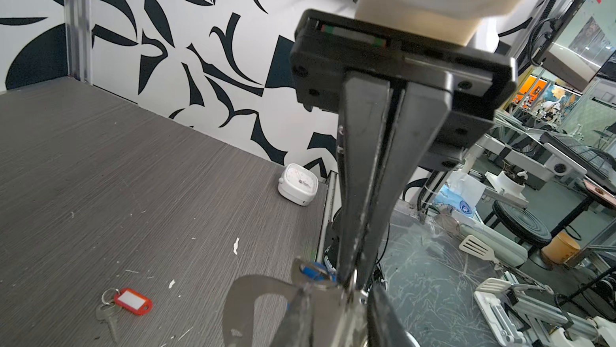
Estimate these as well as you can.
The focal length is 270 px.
Estimate the left/right move needed to align the gripper with the red key at column 132, row 301. A rough figure will do.
left: 272 mm
How far forward until the jaws are level with the red key at column 132, row 301? A rough figure will do.
173 mm
